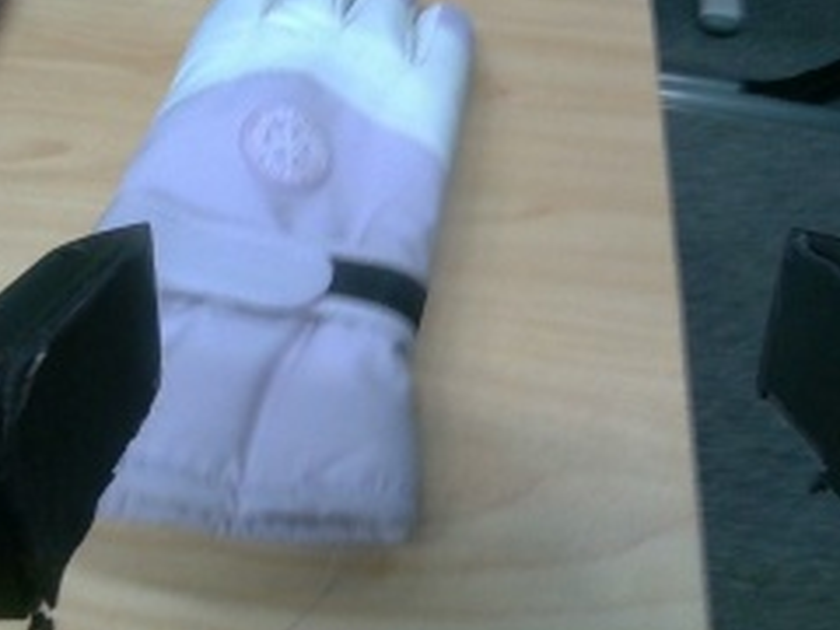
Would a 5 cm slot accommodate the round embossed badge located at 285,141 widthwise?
Yes.
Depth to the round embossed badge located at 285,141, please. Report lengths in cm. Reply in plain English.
The distance from the camera to the round embossed badge located at 285,141 is 24 cm.
